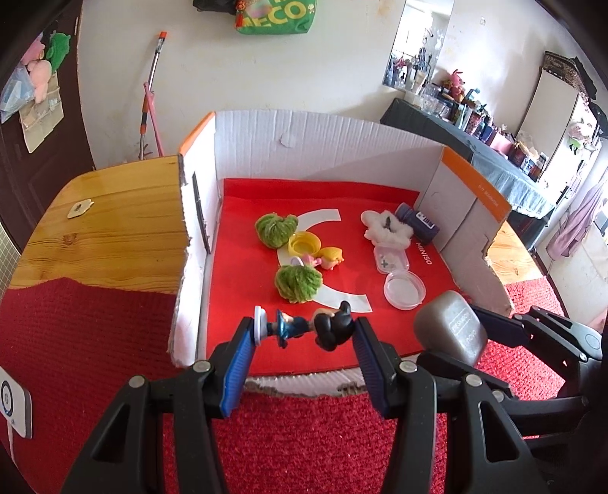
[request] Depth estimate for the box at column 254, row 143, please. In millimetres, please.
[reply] 214 mm
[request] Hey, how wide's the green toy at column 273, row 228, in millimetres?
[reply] 36 mm
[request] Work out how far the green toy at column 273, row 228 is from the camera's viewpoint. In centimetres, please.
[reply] 20.5 cm
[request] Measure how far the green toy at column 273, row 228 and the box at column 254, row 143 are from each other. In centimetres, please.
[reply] 9.7 cm
